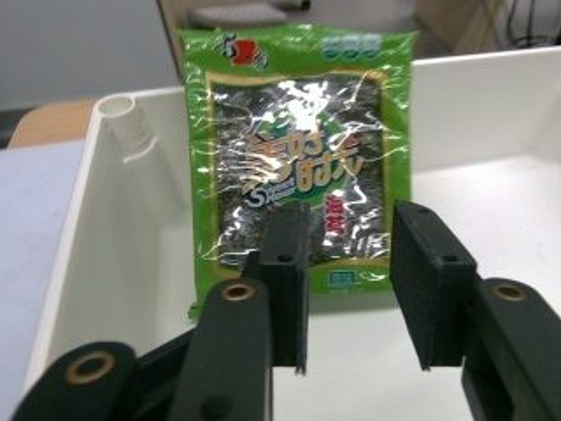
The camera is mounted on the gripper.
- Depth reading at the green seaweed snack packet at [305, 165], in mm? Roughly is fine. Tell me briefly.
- Approximately 182 millimetres.
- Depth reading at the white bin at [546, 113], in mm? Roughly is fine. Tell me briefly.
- Approximately 238 millimetres.
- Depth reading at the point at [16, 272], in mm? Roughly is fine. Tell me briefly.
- Approximately 225 millimetres.
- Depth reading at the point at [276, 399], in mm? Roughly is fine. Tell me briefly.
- Approximately 170 millimetres.
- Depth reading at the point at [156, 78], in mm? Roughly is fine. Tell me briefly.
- Approximately 1329 millimetres.
